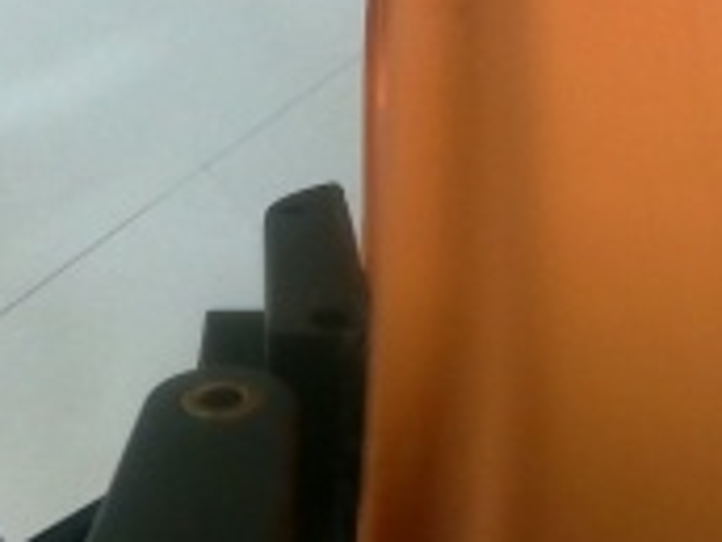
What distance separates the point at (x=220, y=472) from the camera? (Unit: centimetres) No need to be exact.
around 7 centimetres

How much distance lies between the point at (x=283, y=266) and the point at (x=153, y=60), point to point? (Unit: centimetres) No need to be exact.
around 25 centimetres

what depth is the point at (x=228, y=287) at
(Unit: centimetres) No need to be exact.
around 30 centimetres

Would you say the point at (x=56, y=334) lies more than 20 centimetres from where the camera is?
yes

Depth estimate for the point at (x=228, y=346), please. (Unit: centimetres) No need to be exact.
around 10 centimetres

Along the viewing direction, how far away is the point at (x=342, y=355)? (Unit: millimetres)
around 88 millimetres

